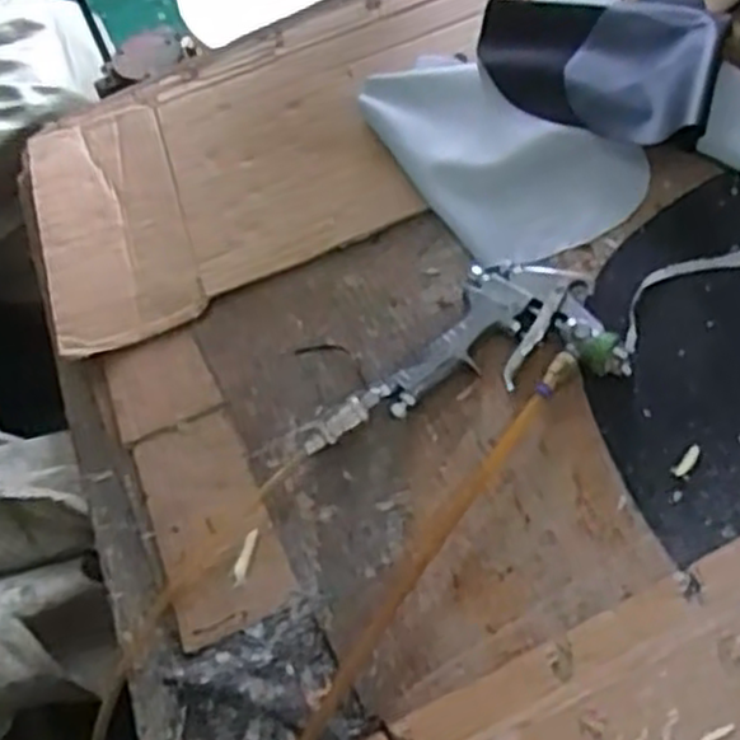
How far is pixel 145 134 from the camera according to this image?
2.902ft

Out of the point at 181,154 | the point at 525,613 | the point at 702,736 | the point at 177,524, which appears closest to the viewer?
the point at 702,736

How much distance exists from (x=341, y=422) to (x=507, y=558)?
0.150 metres

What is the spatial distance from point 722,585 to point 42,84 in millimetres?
1181

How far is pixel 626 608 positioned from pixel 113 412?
0.408 m

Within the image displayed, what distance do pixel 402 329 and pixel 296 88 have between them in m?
0.278

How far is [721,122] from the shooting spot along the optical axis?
728mm

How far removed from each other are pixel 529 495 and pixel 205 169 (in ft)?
1.334

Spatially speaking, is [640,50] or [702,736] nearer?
[702,736]

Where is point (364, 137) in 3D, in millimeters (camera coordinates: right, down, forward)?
(-5, -202, 819)

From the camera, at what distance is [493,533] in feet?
2.166

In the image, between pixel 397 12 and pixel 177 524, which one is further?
pixel 397 12

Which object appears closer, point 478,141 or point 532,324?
point 532,324

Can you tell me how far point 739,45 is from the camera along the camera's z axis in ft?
2.514

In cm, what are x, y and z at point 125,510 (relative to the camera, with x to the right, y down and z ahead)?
(-18.0, 10.3, 75.2)

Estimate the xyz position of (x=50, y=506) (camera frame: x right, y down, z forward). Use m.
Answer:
(-0.417, 0.175, 1.338)

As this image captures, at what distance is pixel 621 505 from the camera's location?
2.131 ft

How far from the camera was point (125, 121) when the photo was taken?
89.4 cm

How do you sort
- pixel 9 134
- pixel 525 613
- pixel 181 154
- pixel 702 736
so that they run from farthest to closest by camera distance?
1. pixel 9 134
2. pixel 181 154
3. pixel 525 613
4. pixel 702 736

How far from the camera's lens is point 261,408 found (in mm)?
739

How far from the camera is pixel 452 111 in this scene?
78.1 cm

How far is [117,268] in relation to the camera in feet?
2.666

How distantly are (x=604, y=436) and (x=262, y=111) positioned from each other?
0.431 m
